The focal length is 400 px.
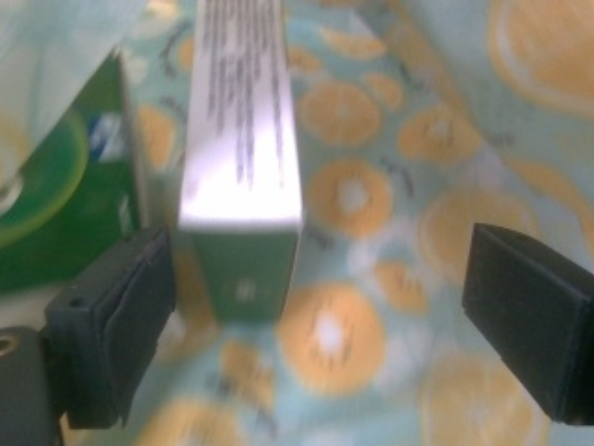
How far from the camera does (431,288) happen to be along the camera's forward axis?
18.5 cm

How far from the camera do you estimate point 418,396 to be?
0.16m

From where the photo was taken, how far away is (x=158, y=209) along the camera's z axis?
0.617ft

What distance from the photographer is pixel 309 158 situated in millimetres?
210

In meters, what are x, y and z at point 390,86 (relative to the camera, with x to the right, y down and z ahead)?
(0.056, -0.082, 0.243)

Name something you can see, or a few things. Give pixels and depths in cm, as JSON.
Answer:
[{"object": "green box", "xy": [245, 186], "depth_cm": 9.6}]

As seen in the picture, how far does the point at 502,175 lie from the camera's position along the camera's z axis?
0.22m

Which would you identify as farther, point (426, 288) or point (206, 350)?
point (426, 288)

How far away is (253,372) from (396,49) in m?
0.21

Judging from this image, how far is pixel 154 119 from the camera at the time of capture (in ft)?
0.70

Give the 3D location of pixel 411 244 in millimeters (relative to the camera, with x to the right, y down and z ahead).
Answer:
(54, 10, 195)

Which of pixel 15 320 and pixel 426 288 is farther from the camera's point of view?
pixel 426 288

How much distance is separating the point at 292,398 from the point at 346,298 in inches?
1.87

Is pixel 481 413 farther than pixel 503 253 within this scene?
Yes

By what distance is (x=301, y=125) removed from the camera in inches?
8.68

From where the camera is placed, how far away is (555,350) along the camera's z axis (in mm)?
73

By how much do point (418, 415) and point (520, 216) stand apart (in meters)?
0.12
